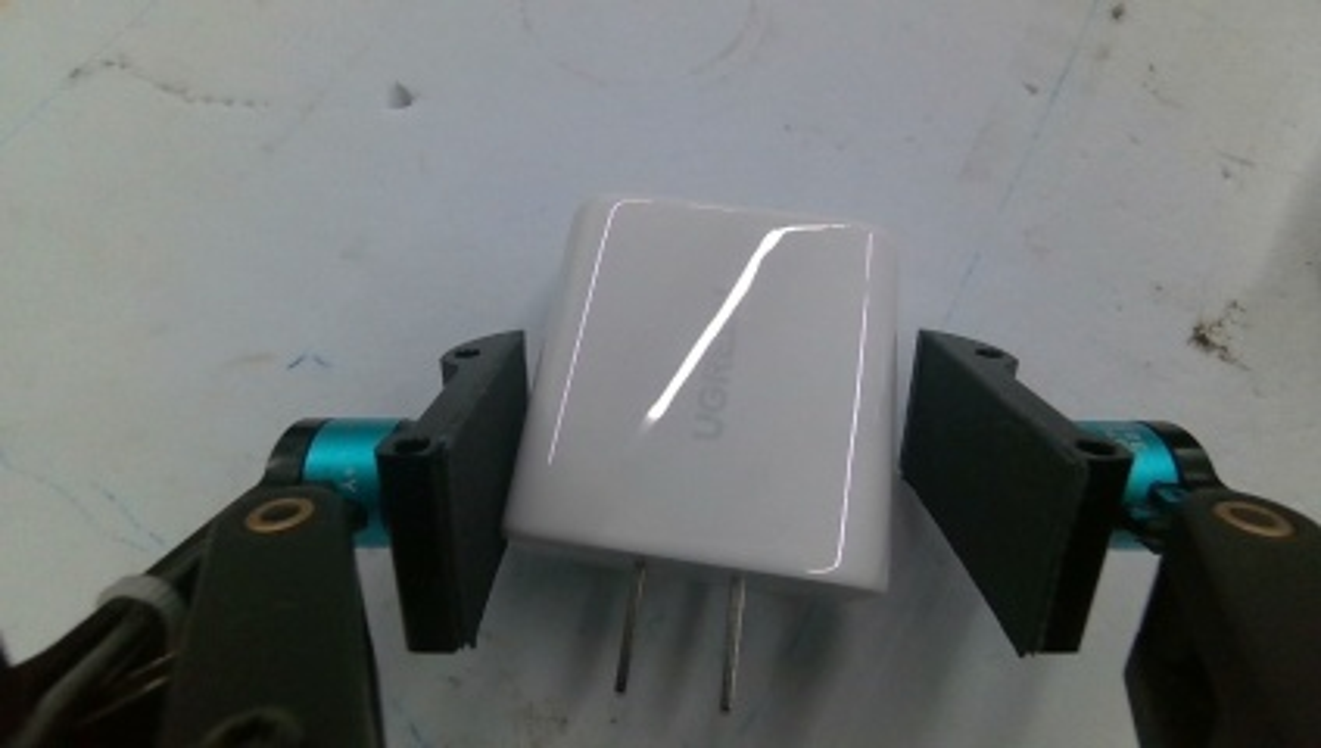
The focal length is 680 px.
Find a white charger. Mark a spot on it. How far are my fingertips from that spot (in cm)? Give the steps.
Where the fingertips would meet: at (718, 418), depth ≈ 11.4 cm
White charger: at (708, 450), depth ≈ 7.5 cm
Forward = object depth - fingertip depth = 7.5 - 11.4 = -3.9 cm
Right of the fingertips ≈ -0.4 cm
Down from the fingertips ≈ 0.1 cm
Distance = sqrt(forward^2 + right^2 + down^2) = sqrt((-3.9)^2 + (-0.4)^2 + 0.1^2) = 3.9 cm
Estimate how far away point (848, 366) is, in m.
0.078
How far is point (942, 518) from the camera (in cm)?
8.8
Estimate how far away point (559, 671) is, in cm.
10.0
